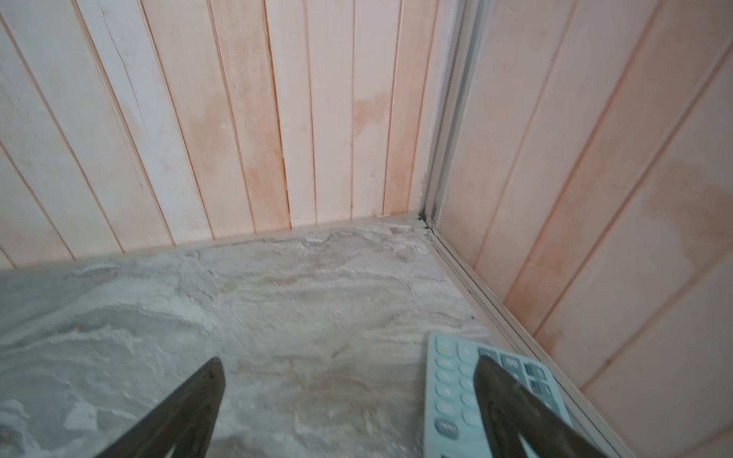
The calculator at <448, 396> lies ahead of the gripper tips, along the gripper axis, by 7.7 cm.
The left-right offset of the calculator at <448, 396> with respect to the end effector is 8.3 cm right.
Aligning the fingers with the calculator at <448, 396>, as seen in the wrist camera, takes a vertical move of 13.8 cm down.
